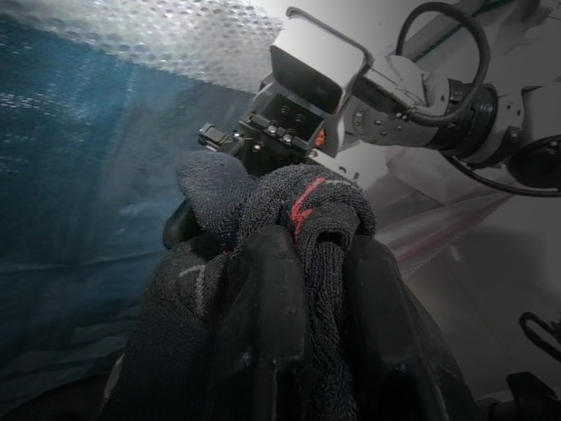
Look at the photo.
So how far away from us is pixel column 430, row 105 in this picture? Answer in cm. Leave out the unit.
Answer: 23.1
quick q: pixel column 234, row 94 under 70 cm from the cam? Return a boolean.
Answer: true
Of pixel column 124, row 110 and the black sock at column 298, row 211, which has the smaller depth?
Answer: black sock at column 298, row 211
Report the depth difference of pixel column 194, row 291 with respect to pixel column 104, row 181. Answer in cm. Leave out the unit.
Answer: -17.4
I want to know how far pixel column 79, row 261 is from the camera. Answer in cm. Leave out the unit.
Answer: 34.1
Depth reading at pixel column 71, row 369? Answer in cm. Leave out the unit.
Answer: 52.5
